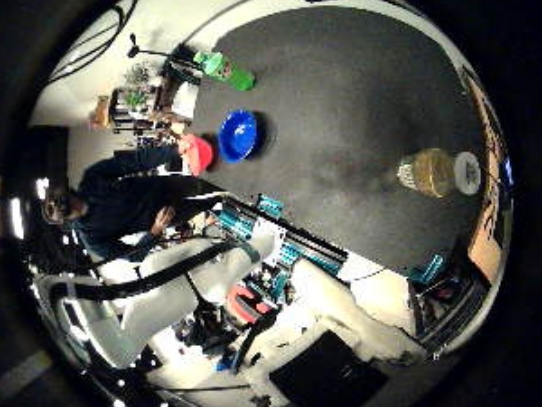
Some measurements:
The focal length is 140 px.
Range to the spot at x=210, y=286? In centimetres, please.
~29.5 centimeters

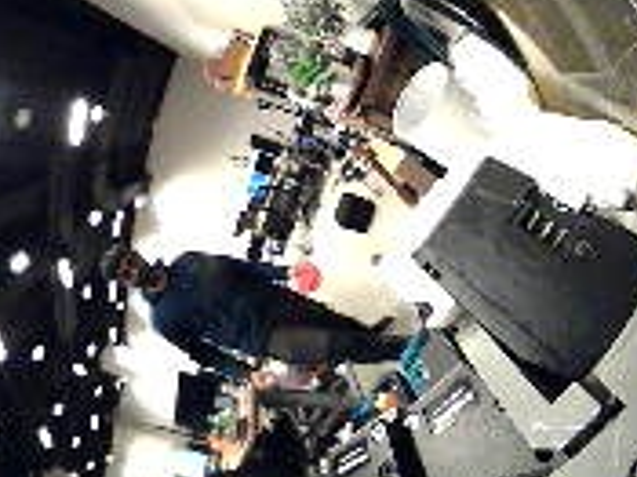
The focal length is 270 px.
Range to the spot at x=347, y=209? In centimetres, please.
~244.3 centimeters

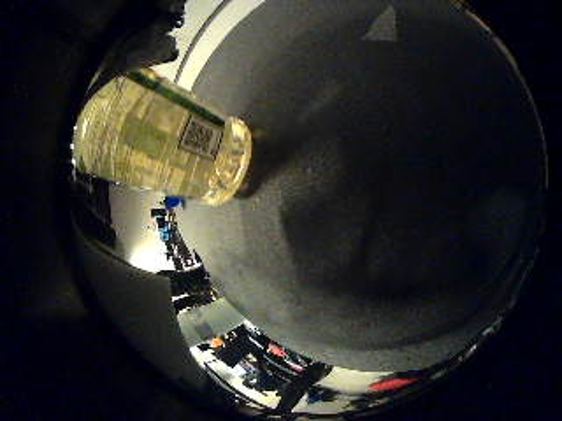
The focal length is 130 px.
Range to the spot at x=215, y=102? In centimetres, please.
~16.7 centimeters

